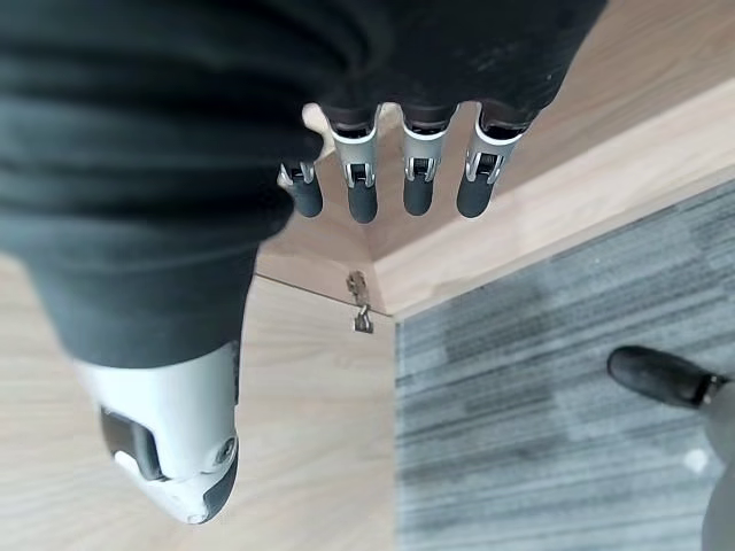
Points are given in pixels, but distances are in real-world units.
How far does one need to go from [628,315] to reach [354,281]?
0.41 meters

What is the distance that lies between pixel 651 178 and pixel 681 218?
8.4cm

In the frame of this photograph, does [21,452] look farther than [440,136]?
Yes

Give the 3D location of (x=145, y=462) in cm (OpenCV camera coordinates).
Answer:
(-4.1, 3.5, 7.4)

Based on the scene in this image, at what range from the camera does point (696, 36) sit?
480 mm

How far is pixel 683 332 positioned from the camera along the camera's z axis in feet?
1.63

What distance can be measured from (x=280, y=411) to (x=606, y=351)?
18.84 inches

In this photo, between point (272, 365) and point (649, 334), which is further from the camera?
point (649, 334)

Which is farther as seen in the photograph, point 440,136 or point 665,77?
point 665,77

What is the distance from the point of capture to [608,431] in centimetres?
51.9

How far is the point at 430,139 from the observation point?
137 millimetres

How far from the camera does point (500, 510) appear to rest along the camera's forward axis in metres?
0.57

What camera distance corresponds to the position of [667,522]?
18.44 inches

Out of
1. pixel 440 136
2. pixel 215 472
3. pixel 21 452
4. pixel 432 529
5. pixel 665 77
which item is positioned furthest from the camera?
pixel 432 529

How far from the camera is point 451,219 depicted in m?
0.62

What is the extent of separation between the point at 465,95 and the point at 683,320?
611mm

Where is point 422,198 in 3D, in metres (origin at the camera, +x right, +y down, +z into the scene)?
(0.037, -0.048, 0.184)

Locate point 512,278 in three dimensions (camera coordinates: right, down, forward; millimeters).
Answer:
(278, -24, 617)

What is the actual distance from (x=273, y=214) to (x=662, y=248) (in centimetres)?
65.7

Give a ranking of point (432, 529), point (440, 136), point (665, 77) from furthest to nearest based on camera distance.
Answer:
1. point (432, 529)
2. point (665, 77)
3. point (440, 136)

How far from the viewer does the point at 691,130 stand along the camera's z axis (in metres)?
0.47

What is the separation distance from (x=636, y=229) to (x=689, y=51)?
24.4 centimetres

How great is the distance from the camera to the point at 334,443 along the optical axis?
1.555 ft
